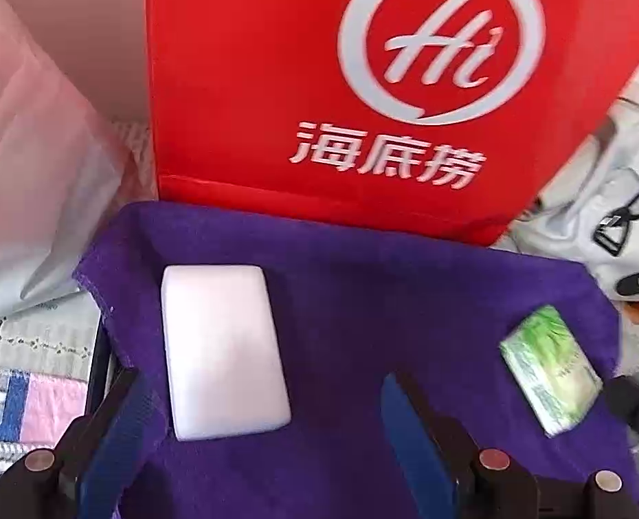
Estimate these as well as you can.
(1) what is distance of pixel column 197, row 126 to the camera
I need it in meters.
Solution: 0.176
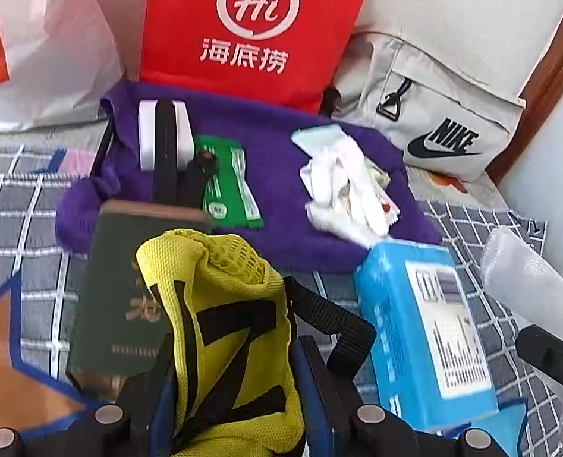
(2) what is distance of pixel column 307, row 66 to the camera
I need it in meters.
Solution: 0.400
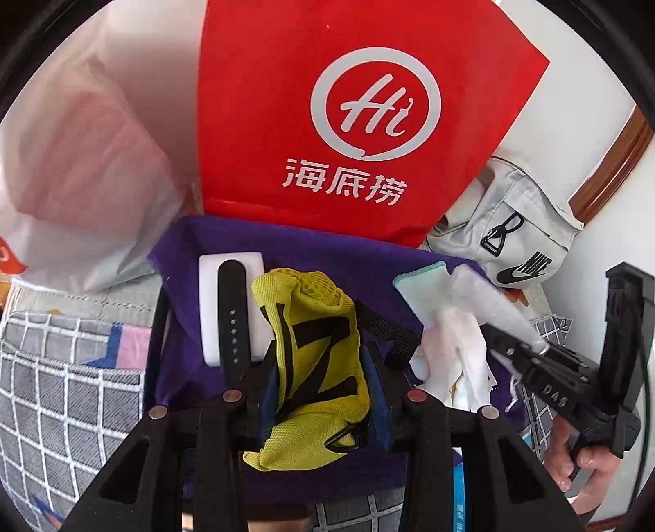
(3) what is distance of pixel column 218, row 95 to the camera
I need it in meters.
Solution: 0.110
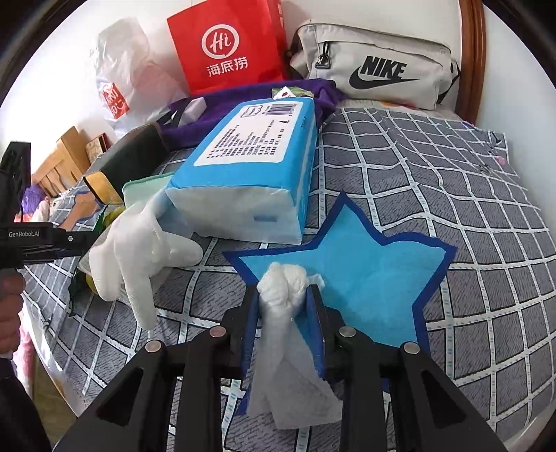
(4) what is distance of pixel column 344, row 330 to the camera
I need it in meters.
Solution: 0.076
